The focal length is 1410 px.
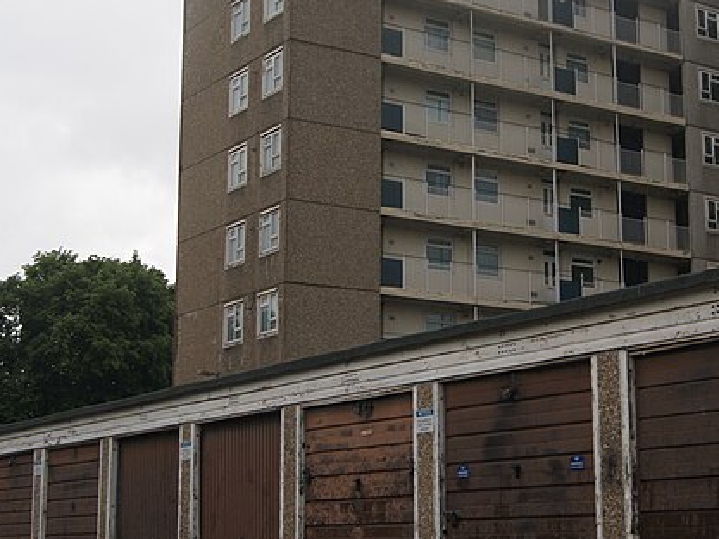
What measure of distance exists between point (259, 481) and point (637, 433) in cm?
788

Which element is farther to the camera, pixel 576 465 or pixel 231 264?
pixel 231 264

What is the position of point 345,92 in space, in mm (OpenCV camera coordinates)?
(-435, -5602, 44292)

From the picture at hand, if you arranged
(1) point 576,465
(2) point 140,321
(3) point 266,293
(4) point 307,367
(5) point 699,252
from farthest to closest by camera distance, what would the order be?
(2) point 140,321 → (5) point 699,252 → (3) point 266,293 → (4) point 307,367 → (1) point 576,465

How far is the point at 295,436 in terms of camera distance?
68.4ft

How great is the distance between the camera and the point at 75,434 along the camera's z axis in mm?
26922

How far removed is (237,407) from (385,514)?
410 cm

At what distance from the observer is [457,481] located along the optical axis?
59.0 ft

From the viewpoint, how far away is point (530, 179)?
48974 millimetres

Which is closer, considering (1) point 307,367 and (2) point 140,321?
(1) point 307,367

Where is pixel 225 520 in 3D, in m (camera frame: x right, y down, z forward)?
(-2.13, 3.99, 22.45)

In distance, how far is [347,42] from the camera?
44783 mm

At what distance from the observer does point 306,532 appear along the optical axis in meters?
20.5

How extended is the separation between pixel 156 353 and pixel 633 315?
50949 mm

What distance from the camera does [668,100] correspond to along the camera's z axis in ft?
172

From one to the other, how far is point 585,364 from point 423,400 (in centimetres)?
299

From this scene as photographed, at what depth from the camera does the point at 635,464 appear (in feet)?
50.6

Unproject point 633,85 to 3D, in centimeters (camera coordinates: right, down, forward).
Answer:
(1017, -684, 5197)

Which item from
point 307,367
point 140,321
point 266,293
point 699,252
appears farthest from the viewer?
point 140,321

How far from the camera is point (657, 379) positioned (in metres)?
15.3

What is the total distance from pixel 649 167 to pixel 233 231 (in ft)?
53.1

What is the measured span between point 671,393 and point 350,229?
28759mm

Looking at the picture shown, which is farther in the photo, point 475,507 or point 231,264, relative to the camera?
point 231,264
